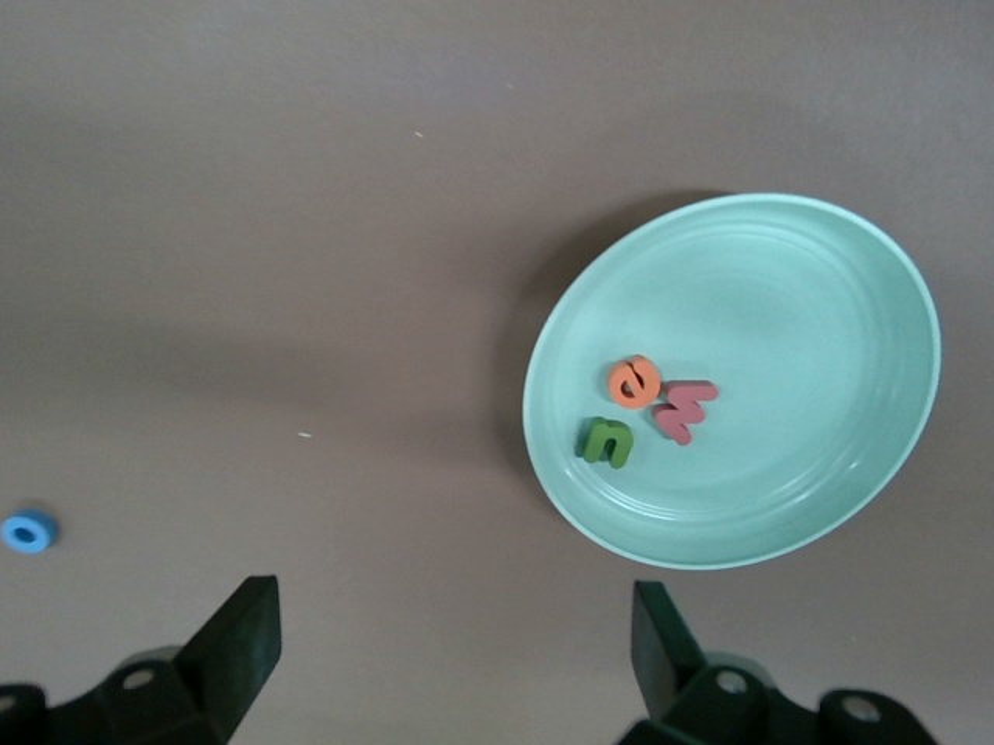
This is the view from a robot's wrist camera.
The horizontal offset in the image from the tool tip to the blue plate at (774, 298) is 14.3 centimeters right.
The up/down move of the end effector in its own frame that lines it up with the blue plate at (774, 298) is 8.1 centimeters up.
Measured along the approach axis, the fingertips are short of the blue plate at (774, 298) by 13.3 centimeters.
